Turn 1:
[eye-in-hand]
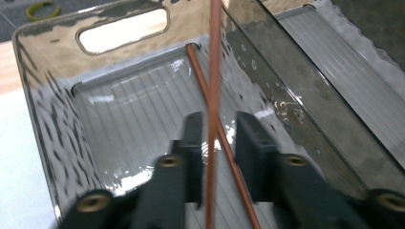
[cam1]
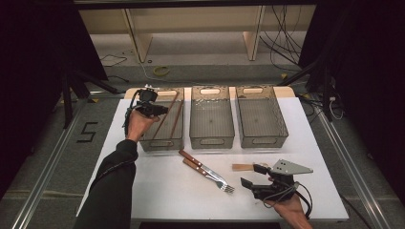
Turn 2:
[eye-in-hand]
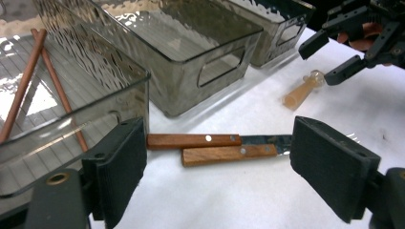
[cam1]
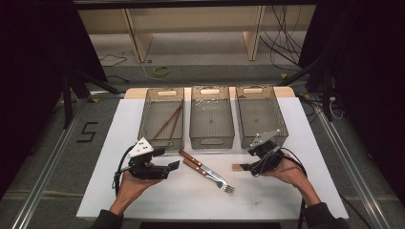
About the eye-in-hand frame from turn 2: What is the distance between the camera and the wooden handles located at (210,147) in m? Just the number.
0.213

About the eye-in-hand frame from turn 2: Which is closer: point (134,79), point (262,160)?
point (134,79)

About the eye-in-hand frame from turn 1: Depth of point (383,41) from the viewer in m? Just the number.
0.238

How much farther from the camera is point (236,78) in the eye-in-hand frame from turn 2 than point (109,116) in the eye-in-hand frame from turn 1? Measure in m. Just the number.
0.094

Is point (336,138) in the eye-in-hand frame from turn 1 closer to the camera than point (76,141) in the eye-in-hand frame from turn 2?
yes

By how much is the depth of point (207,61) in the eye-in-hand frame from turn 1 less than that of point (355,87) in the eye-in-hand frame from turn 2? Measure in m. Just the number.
0.121

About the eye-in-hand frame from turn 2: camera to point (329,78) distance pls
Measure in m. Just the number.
0.252

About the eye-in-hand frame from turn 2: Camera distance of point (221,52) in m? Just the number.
0.222

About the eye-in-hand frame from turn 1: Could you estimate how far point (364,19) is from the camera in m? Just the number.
0.246

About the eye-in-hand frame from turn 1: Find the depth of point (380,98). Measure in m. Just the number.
0.237

